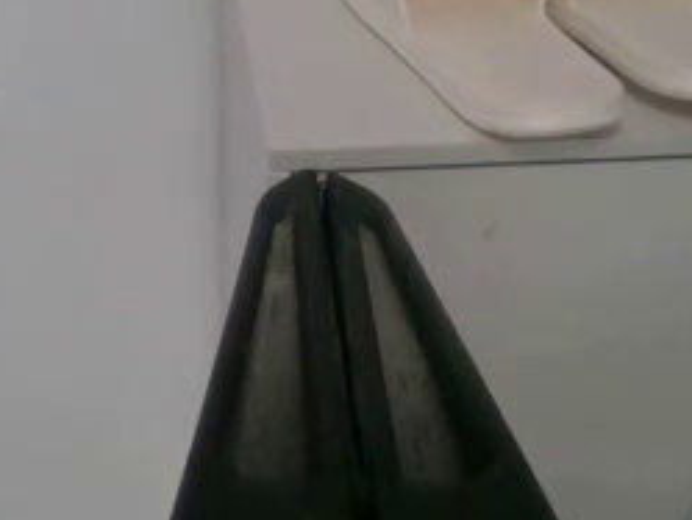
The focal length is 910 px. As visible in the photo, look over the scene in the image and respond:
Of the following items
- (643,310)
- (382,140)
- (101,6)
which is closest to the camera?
(382,140)

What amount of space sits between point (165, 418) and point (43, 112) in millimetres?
281

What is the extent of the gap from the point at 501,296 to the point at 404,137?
0.09m

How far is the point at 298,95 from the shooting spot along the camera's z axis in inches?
12.88

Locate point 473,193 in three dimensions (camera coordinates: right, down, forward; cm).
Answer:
(4.4, -2.4, 32.6)

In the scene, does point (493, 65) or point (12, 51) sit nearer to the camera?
point (493, 65)

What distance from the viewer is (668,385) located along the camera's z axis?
42.0 centimetres

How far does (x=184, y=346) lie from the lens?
0.67m

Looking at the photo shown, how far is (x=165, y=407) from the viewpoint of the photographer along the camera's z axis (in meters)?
0.71

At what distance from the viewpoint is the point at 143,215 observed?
0.60 metres

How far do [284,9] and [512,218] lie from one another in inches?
5.51

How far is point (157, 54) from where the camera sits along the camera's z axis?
0.54 m

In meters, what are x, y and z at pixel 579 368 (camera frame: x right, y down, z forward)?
(0.098, 0.046, 0.400)

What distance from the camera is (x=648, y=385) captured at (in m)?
0.42

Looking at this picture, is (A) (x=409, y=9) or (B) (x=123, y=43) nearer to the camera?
(A) (x=409, y=9)

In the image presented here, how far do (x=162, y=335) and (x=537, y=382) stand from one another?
0.34 m

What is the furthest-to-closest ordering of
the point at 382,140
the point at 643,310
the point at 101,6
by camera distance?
the point at 101,6 → the point at 643,310 → the point at 382,140

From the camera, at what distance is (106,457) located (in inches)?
28.87

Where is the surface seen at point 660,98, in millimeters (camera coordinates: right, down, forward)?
(116, -60, 349)

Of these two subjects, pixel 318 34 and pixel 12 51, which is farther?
pixel 12 51

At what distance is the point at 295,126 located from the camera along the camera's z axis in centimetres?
30.8

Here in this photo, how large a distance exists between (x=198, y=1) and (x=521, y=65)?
253 millimetres
